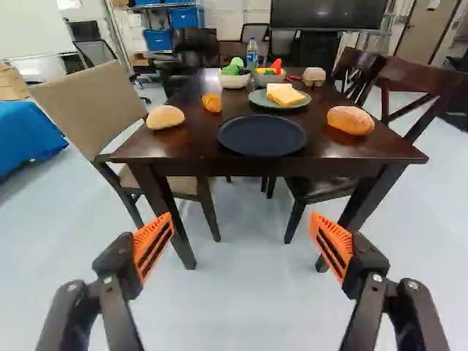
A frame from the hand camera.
1. If the bottle at 252,55 stays put and the bun at 166,118 is nudged so they touch, which way is the bun at 166,118 nudged, left or right, as the camera sees it?
Right.
2. In image terms, which way, right or left, should the gripper shift to go from the bun at 166,118 over to the bread loaf at 350,121?
Right.
3. Which side of the bread loaf at 350,121, right or left in the camera view, faces away from the small golden croissant at 210,102?
Right.
4. Suppose the picture is rotated 270 degrees counterclockwise. Is the beige armchair at 96,110 then in the top or bottom half?
Top.
5. If the small golden croissant at 210,102 slid into the beige armchair at 96,110, which way would the beige armchair at 96,110 get knocked from the camera's view, right or left?
Left.
